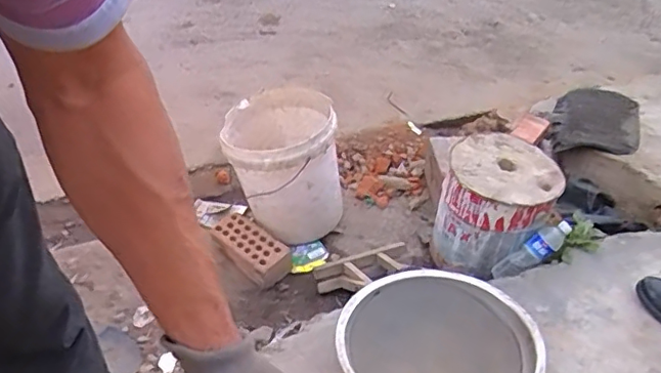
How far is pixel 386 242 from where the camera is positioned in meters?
1.651

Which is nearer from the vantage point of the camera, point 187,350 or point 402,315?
point 187,350

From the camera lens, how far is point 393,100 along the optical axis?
215.8 cm

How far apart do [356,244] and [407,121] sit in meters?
0.585

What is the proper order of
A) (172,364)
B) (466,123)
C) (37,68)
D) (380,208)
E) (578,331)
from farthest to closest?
1. (466,123)
2. (380,208)
3. (172,364)
4. (578,331)
5. (37,68)

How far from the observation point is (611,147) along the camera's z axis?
5.555 ft

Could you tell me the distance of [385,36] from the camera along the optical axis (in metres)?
2.383

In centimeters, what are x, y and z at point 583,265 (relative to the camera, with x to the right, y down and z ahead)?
(58.3, 18.2, 131.7)

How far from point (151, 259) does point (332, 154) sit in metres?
1.118

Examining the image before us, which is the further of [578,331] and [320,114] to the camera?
[320,114]

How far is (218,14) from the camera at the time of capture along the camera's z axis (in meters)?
2.569

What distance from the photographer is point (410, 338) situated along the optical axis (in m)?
1.103

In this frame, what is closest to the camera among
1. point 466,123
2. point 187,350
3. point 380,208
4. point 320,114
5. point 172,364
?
point 187,350

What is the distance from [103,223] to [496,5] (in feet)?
7.622

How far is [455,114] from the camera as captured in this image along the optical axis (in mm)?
2095

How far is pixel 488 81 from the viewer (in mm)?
2162

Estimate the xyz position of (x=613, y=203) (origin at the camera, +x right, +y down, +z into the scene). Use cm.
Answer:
(79.5, 4.7, 160.8)

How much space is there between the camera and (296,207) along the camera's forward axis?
4.990 ft

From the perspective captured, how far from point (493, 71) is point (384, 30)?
0.515m

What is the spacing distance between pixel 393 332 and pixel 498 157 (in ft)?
1.896

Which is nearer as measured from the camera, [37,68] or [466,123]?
[37,68]

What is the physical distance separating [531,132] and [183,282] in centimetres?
164.4

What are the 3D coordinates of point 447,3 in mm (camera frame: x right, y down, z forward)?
(521, -812, 2544)
